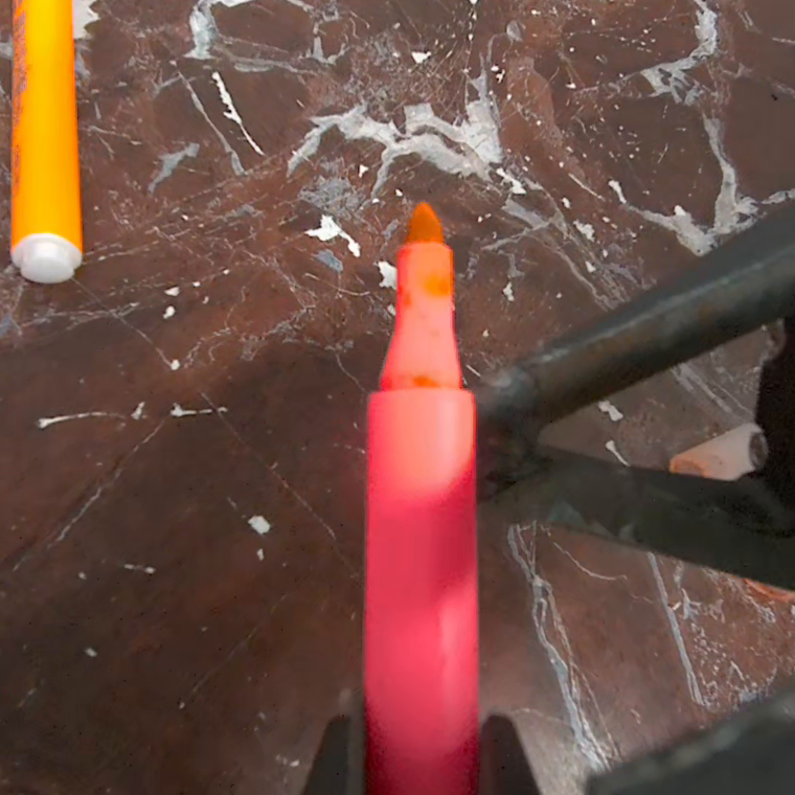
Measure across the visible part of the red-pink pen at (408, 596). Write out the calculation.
Real span ≈ 1.5 cm
Edges: (364, 596), (477, 596)
Span in the image = 477 − 364 = 113 px
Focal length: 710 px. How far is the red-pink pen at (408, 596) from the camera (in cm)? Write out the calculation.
Distance from the camera = focal length × real span ÷ span in the image = 710 × 1.5 ÷ 113 = 9.4 cm
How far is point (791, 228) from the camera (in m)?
0.108
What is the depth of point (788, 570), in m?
0.121
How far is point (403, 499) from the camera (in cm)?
9.1
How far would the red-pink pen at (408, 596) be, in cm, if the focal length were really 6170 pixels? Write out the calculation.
Distance from the camera = focal length × real span ÷ span in the image = 6170 × 1.5 ÷ 113 = 81.9 cm
